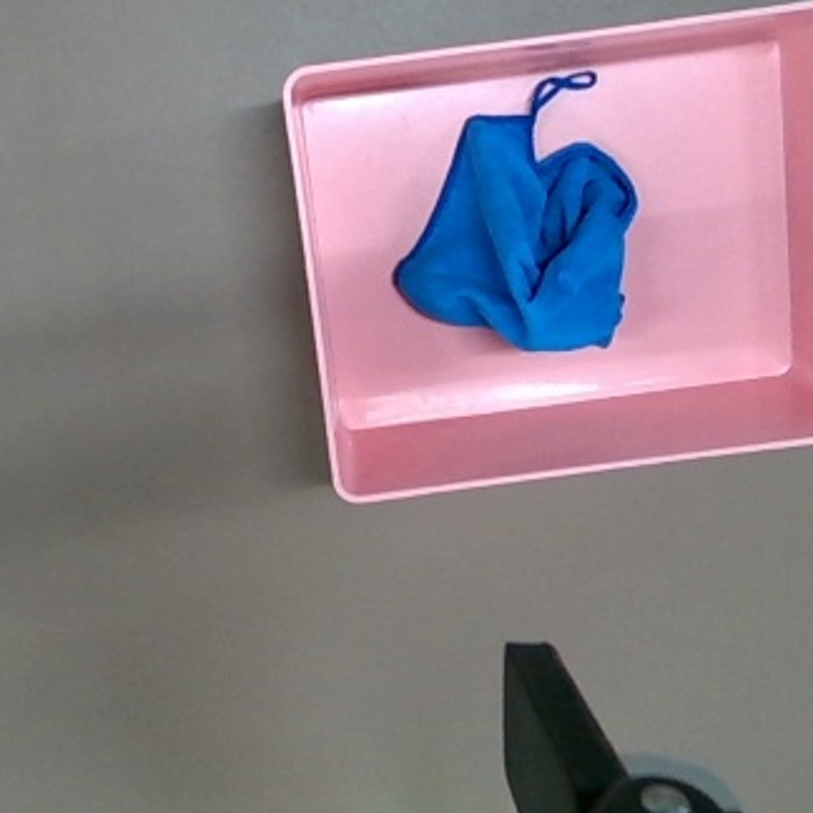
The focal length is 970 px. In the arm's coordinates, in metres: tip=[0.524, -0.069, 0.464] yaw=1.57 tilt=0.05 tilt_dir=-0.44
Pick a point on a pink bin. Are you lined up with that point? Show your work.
Pink bin: pixel (578, 457)
Going straight down, the gripper lands at: (273, 285)
Offset right in the image ≈ 0.177 m
Offset up in the image ≈ -0.093 m
Image right, in the arm's axes = (cos(yaw), sin(yaw)) = (cos(1.57), sin(1.57)) = (0.001, 1.000)
Image up, in the arm's axes = (-sin(yaw), cos(yaw)) = (-1.000, 0.001)
Move = offset right · image right + offset up · image up = 0.177 · (0.001, 1.000) + (-0.093) · (-1.000, 0.001) = (0.093, 0.177) m
New position = tip + move = (0.524, -0.069) + (0.093, 0.177) = (0.617, 0.108) m
Distance to move = √(0.093² + 0.177²) = 0.200 m
Lined up (within 0.02 m)? 0.200 ≥ 0.02, so no
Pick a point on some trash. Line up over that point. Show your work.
Trash: pixel (528, 237)
Going straight down, the gripper lands at: (273, 285)
Offset right in the image ≈ 0.152 m
Offset up in the image ≈ 0.033 m
Image right, in the arm's axes = (cos(yaw), sin(yaw)) = (cos(1.57), sin(1.57)) = (0.001, 1.000)
Image up, in the arm's axes = (-sin(yaw), cos(yaw)) = (-1.000, 0.001)
Move = offset right · image right + offset up · image up = 0.152 · (0.001, 1.000) + 0.033 · (-1.000, 0.001) = (-0.033, 0.152) m
New position = tip + move = (0.524, -0.069) + (-0.033, 0.152) = (0.491, 0.083) m
Distance to move = √((-0.033)² + 0.152²) = 0.156 m
Lined up before moving (within 0.02 m)? 0.156 ≥ 0.02, so no
